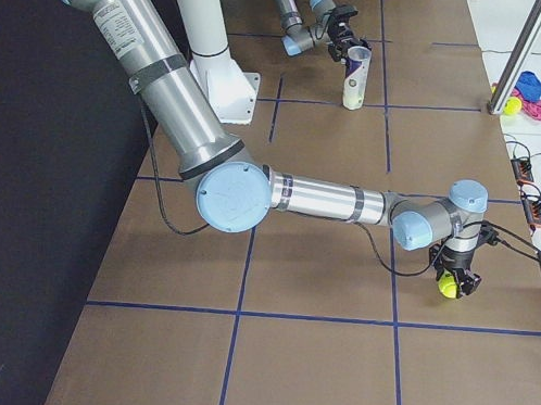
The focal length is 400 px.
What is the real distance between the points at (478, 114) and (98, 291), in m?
1.34
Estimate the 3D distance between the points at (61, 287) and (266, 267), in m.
0.56
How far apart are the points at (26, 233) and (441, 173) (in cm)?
114.3
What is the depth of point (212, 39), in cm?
122.9
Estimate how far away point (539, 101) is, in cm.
161.5
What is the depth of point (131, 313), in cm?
102.7
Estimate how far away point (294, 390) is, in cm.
92.0
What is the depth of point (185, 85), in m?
0.60
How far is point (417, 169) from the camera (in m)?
1.30
